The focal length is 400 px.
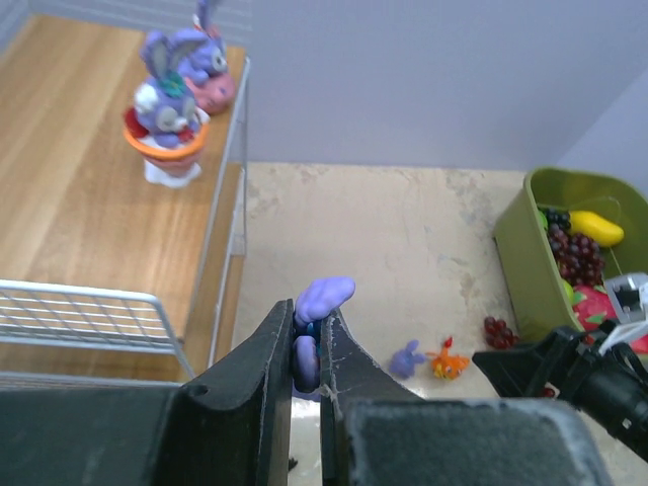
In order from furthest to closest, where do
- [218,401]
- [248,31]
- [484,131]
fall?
[484,131]
[248,31]
[218,401]

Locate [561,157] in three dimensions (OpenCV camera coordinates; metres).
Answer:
(0.581, -0.223, 0.983)

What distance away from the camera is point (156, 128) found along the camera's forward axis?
23.0 cm

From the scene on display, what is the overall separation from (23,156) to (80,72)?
97mm

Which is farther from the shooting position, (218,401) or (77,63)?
(77,63)

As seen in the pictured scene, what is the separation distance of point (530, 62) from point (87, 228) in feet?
2.578

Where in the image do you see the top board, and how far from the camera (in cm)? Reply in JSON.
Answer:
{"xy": [71, 204], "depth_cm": 25.7}

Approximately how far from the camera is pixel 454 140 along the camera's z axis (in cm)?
87.9

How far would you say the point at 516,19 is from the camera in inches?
25.62

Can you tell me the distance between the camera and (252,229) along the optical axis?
0.763m

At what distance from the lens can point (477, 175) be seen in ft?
3.179

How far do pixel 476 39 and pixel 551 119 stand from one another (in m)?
0.315

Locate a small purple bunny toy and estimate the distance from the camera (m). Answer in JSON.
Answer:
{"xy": [325, 296], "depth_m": 0.127}

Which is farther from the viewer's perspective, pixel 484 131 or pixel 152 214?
pixel 484 131

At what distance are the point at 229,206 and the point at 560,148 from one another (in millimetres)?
856

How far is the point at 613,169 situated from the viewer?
856 millimetres

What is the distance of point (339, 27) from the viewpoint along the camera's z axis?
2.046ft

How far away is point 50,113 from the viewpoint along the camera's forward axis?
294mm

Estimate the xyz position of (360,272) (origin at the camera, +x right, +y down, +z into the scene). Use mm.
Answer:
(58, 51, 759)
